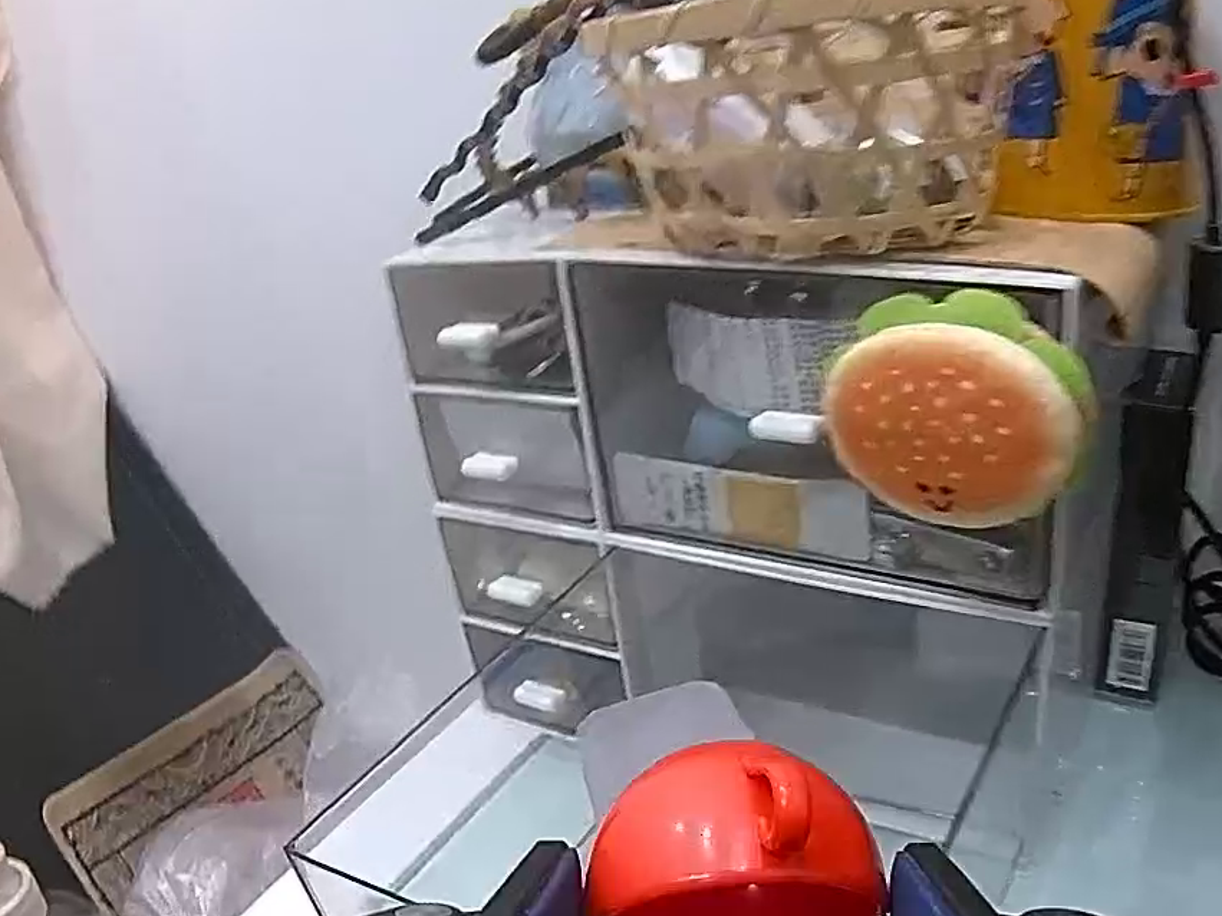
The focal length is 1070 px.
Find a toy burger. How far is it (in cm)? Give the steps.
Pixel: (954, 409)
Edges: (854, 341), (1071, 479)
Size in the image = √((1071 - 854)² + (479 - 341)²) = 257 px
Physical size ≈ 5.7 cm
Depth = focal length × physical size / size in the image = 1070 × 5.7 / 257 = 23.7 cm
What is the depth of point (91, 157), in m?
0.600
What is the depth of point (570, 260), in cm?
29.2
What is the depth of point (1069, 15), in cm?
25.5
